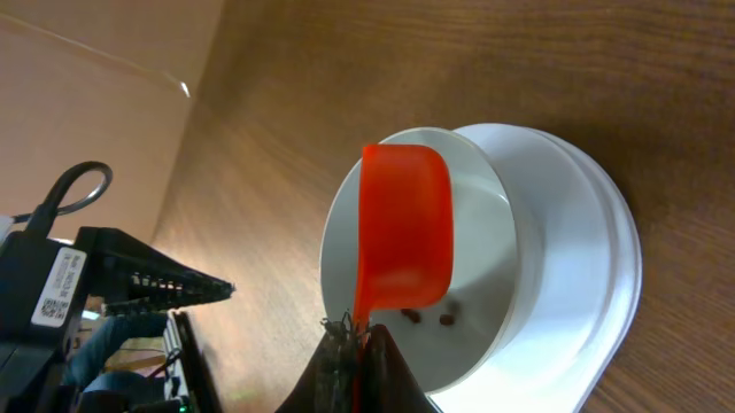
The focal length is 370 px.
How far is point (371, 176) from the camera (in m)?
0.12
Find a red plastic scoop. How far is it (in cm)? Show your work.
Location: (407, 236)
Edge pixels: (402, 307), (409, 144)
Size in pixels = sqrt((409 - 402)^2 + (307 - 144)^2) = 163 px
Actual size ≈ 5.5 cm
Depth = focal length * actual size / size in pixels = 370 * 5.5 / 163 = 12.5 cm
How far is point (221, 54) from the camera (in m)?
0.76
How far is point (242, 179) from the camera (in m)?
0.55
